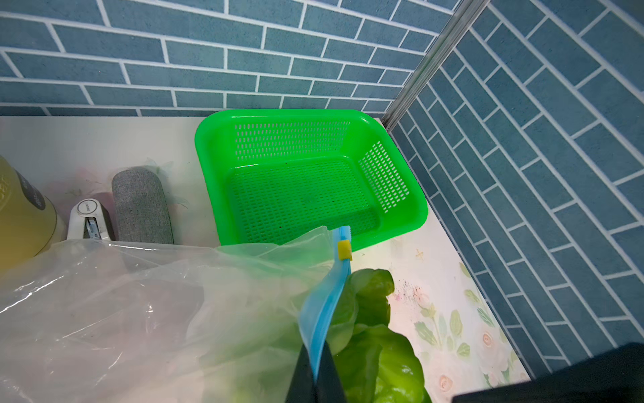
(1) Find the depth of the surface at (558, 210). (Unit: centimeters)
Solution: Around 42.8 cm
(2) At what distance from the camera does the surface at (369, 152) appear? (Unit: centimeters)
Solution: Around 50.9 cm
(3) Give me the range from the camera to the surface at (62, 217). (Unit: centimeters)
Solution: Around 30.7 cm
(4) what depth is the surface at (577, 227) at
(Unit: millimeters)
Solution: Around 410 mm
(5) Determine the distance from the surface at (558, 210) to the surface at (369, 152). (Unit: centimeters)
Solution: Around 37.2 cm
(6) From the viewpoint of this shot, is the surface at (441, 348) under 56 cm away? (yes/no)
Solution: Yes
